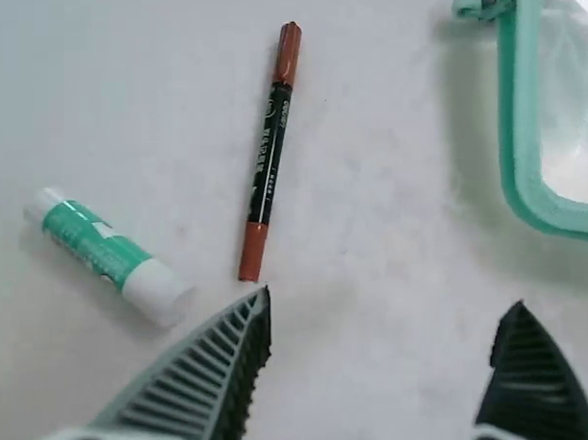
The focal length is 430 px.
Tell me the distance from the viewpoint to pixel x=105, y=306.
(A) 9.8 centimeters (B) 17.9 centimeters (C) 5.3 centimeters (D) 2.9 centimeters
B
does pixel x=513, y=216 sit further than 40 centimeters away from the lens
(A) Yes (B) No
B
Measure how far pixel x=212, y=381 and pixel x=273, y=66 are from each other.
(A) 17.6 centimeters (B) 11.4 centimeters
A
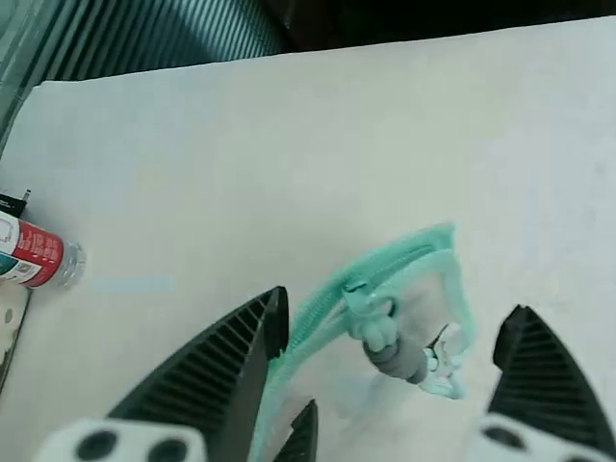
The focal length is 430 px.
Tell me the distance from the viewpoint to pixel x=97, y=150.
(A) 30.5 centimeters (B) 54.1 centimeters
B
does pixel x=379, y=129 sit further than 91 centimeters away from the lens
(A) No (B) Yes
A
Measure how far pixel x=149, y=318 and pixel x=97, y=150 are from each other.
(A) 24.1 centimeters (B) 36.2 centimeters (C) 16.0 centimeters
A
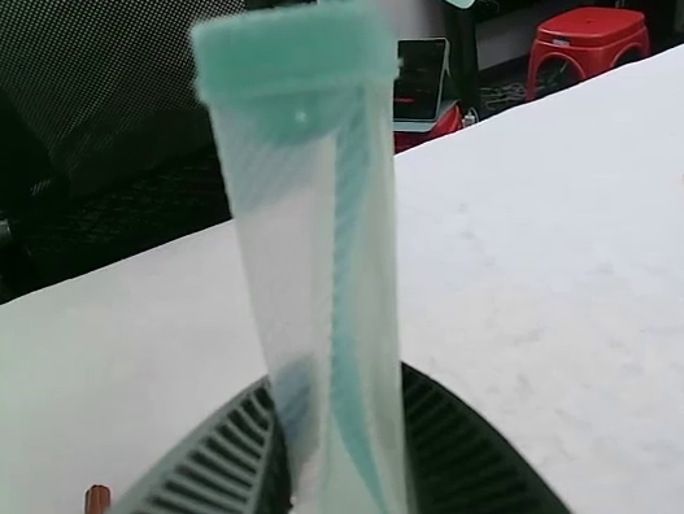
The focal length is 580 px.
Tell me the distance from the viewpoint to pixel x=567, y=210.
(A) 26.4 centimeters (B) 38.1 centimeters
B
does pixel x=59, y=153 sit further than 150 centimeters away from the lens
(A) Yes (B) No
B
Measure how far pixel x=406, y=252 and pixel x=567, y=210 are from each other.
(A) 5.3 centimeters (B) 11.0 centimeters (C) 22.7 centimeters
B
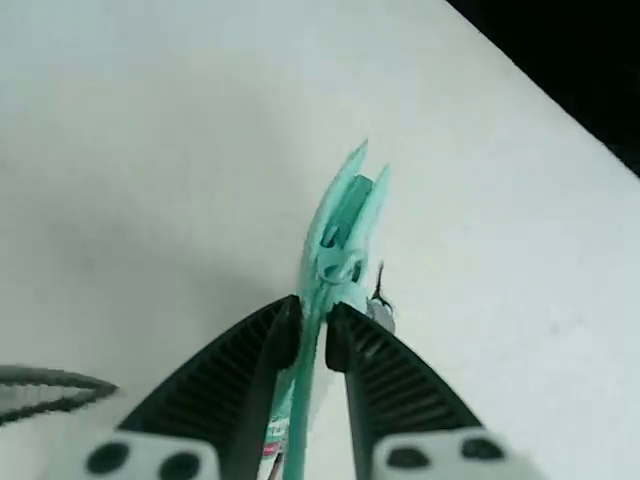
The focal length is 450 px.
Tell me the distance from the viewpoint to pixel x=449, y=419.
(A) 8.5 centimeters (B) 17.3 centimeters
A
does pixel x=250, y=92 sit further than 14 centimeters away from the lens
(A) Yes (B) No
A
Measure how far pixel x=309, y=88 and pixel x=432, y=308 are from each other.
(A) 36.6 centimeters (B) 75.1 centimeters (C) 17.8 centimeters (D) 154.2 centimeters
C
